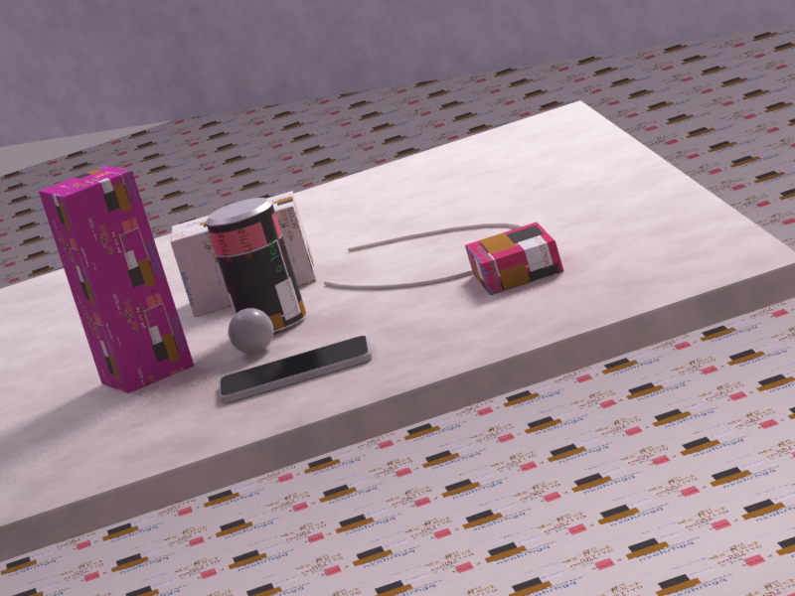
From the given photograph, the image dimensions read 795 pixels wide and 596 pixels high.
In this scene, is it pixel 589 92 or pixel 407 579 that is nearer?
pixel 407 579

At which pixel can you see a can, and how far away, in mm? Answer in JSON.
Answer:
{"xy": [256, 261], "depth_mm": 3111}

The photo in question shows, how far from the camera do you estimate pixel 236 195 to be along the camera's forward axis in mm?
6713

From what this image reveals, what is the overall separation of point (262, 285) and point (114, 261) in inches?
5.82

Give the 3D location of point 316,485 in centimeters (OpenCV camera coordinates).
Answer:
(-11.6, 26.9, 472.3)

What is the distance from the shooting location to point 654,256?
9.880ft

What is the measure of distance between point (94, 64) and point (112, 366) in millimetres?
4707

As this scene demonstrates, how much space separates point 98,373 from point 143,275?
4.79 inches

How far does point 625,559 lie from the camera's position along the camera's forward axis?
407.9cm

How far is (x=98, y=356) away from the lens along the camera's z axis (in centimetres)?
311.8

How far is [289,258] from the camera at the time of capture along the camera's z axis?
3.147 metres

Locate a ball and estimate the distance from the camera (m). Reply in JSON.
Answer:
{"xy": [250, 331], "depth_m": 3.065}

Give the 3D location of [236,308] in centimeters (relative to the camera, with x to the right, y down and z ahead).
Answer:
(-15.4, 1.0, 313.9)

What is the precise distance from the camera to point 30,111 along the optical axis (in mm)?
7895

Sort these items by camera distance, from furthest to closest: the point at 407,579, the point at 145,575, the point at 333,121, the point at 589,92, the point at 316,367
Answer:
the point at 333,121 → the point at 589,92 → the point at 145,575 → the point at 407,579 → the point at 316,367

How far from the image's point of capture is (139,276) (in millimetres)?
3075

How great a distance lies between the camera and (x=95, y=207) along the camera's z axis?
304.8 cm

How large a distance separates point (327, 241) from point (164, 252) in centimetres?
24.7

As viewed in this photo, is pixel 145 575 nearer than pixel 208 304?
No
